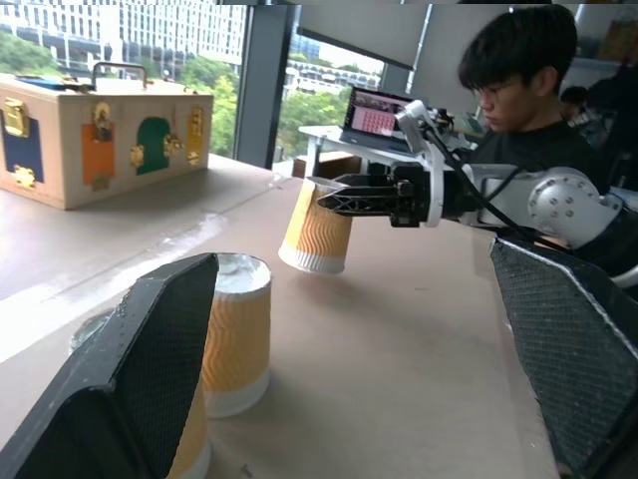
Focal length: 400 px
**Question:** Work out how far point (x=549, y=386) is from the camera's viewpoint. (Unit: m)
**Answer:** I'd say 0.077 m.

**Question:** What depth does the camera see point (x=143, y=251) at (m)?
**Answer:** Roughly 0.423 m from the viewpoint.

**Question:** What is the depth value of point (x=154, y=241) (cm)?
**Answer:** It's 44.5 cm away.

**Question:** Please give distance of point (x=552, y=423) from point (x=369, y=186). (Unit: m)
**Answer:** Close to 0.311 m.

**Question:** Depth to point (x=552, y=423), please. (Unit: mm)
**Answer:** Around 76 mm.

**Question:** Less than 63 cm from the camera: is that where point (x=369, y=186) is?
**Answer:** yes

